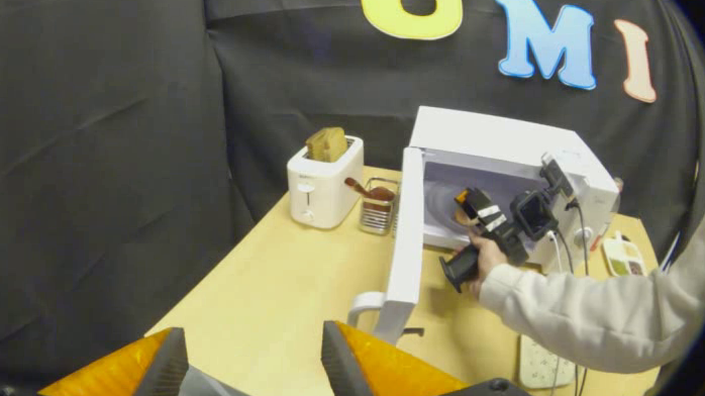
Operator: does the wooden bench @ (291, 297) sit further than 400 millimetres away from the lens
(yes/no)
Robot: Yes
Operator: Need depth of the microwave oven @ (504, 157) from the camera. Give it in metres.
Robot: 0.564 metres
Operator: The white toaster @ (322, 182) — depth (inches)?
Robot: 27.7 inches
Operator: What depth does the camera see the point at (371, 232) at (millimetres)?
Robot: 794 millimetres
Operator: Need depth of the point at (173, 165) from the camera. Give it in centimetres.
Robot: 83.9 centimetres
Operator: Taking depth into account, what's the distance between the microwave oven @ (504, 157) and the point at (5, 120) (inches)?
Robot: 40.1 inches
